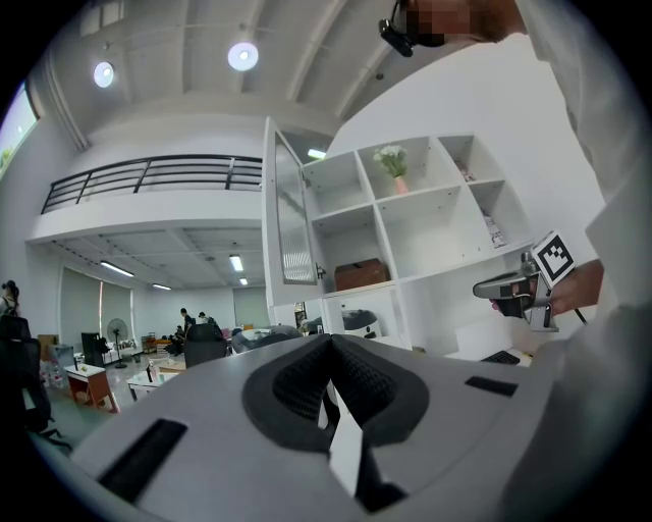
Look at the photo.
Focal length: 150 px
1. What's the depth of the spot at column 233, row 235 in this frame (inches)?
98.3
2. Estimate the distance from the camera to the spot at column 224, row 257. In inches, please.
113.7
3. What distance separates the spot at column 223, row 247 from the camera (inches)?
110.2
